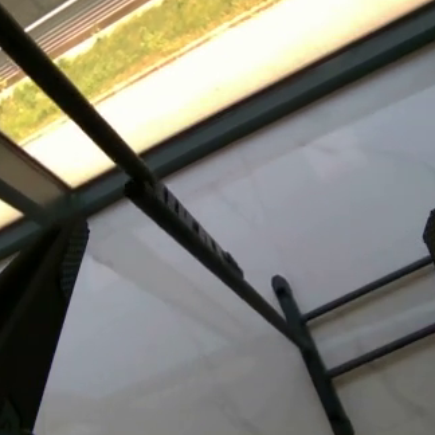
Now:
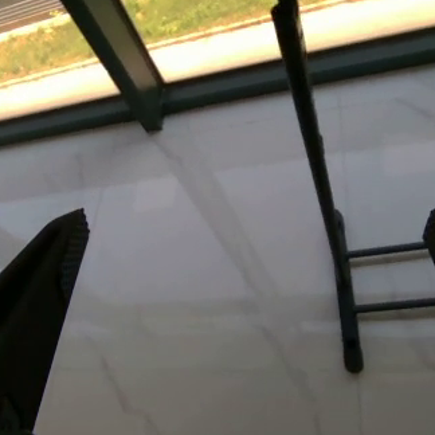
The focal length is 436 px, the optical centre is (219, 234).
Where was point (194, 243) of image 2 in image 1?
[148, 355]
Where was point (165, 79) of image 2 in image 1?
[71, 185]
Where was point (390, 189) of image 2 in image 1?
[320, 238]
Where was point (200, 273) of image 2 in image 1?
[164, 385]
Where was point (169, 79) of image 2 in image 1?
[75, 184]
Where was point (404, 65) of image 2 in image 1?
[294, 108]
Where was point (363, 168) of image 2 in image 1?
[288, 223]
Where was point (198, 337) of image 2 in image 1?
out of view
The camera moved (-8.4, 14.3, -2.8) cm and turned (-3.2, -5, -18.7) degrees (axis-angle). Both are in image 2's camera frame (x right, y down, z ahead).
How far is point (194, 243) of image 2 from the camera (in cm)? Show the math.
In image 1: (148, 355)
Lens distortion: small
With the camera's turn undone = (148, 355) rotated by (3.2, 5, 18.7) degrees = (156, 306)
Parallax in y = 306 - 243 = 63 px
Pixels from centre = 306 - 234 = 72 px
Depth = (focal length * move down - pixels from centre * move ahead) / parallax = (436 * 14.3 - 72 * (-2.8)) / 63 = (6234.8 - (-201.6)) / 63 = 6436.4 / 63 = 102.2 cm
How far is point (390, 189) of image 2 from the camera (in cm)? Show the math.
In image 1: (320, 238)
Lens distortion: small
With the camera's turn undone = (320, 238) rotated by (3.2, 5, 18.7) degrees = (357, 253)
Parallax in y = 253 - 189 = 64 px
Pixels from centre = 253 - 234 = 19 px
Depth = (focal length * move down - pixels from centre * move ahead) / parallax = (436 * 14.3 - 19 * (-2.8)) / 64 = (6234.8 - (-53.2)) / 64 = 6288 / 64 = 98.2 cm
